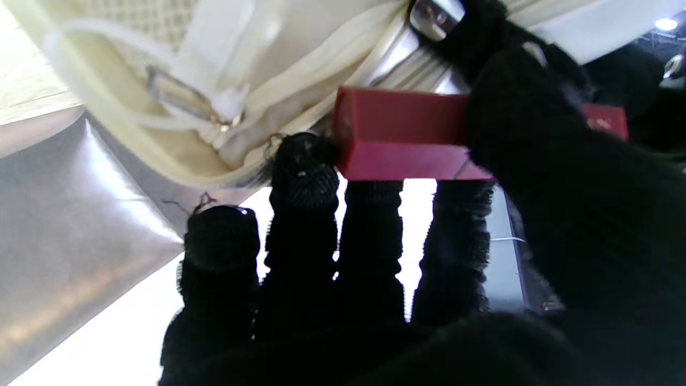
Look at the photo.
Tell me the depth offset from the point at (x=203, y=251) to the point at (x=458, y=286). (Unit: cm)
2.8
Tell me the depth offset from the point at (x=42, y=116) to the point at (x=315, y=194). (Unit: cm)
-18.6
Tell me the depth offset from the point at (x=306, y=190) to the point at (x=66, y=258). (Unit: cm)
22.1
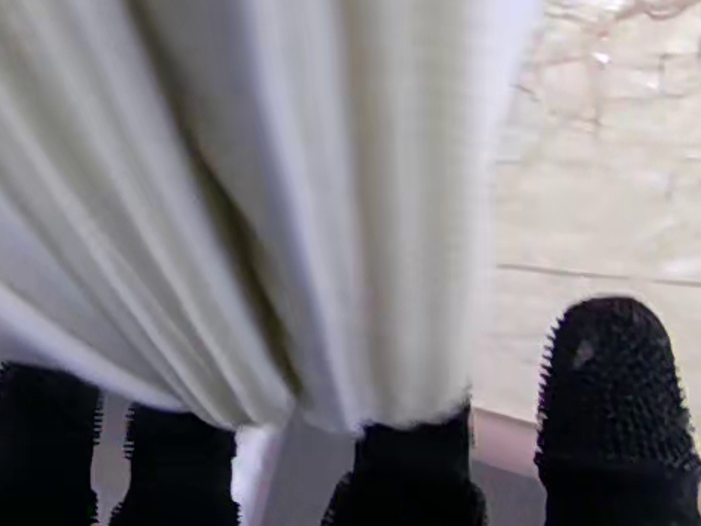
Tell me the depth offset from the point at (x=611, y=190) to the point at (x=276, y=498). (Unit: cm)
15.6
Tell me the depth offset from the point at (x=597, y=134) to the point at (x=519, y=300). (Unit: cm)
10.0
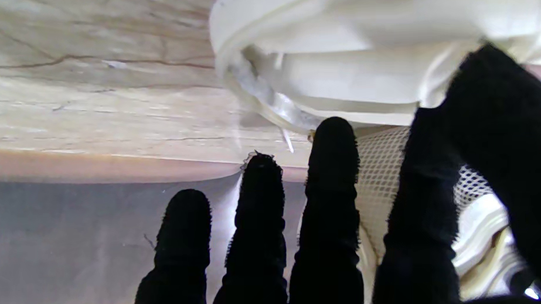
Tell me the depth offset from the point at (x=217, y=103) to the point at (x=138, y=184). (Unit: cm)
22.9
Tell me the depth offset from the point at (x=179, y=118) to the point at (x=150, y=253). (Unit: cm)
17.7
